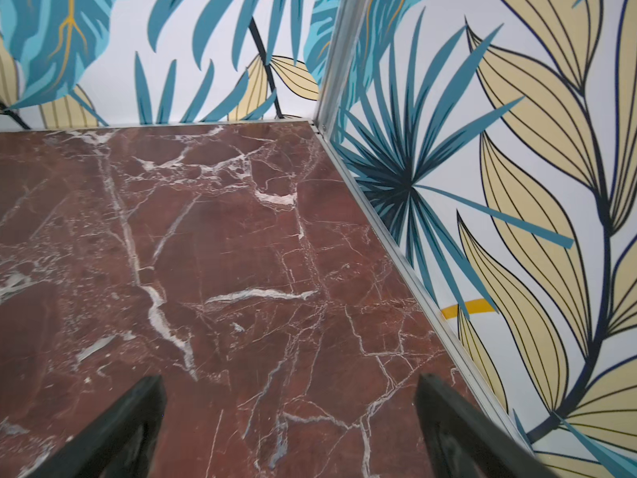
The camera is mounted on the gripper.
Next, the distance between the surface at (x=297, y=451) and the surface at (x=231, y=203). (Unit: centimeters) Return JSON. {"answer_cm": 28.5}
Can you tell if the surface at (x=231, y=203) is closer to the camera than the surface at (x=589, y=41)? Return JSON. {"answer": false}
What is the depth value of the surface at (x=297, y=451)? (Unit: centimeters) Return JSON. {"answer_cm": 23.9}
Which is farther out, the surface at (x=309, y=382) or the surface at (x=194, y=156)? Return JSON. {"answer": "surface at (x=194, y=156)"}
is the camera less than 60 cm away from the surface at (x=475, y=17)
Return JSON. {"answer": true}
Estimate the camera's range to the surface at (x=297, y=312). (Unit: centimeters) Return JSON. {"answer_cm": 31.3}
